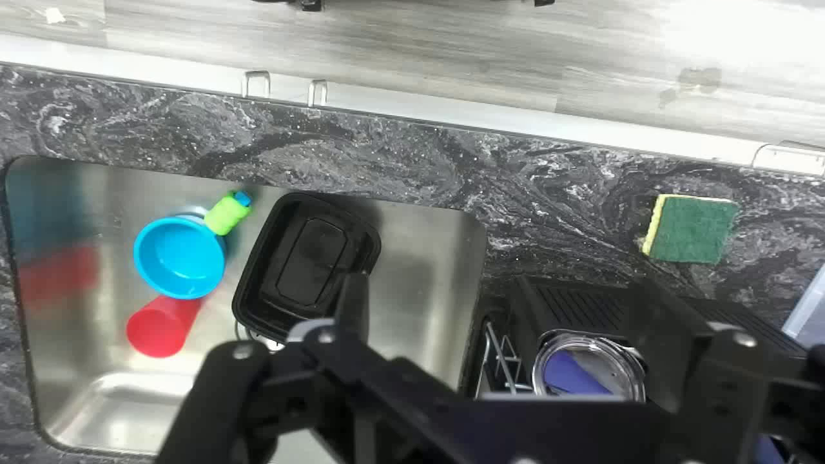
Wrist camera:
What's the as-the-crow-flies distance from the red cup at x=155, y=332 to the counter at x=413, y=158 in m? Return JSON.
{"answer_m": 0.428}
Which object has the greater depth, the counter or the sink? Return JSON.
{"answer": "sink"}
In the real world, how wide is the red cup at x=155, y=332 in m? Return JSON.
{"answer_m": 0.070}
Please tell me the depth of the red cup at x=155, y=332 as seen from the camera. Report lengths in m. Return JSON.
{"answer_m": 0.634}
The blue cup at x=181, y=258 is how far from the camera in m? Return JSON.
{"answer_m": 0.666}
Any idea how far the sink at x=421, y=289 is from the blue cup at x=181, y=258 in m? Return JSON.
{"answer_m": 0.344}
